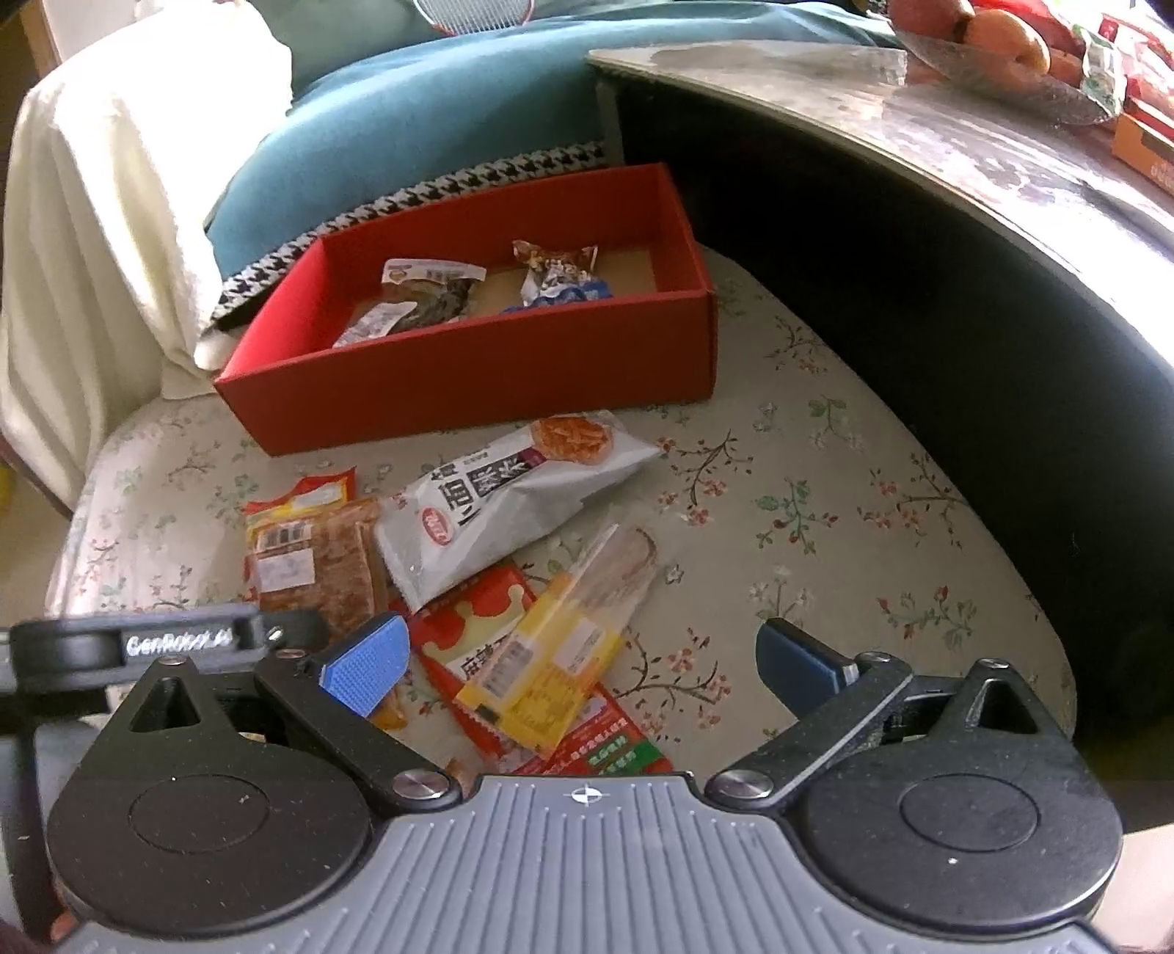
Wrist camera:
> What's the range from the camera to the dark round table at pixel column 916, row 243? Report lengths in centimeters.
roughly 18.8 cm
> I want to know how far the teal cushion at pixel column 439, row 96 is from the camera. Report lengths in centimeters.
roughly 35.3 cm
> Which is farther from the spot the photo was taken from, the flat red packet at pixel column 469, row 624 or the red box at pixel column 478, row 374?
the red box
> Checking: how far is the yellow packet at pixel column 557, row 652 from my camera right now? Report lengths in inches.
roughly 8.4 in
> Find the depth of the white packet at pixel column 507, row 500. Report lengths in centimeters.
roughly 23.8 cm
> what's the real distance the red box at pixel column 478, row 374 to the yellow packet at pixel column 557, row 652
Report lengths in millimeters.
roughly 145 mm
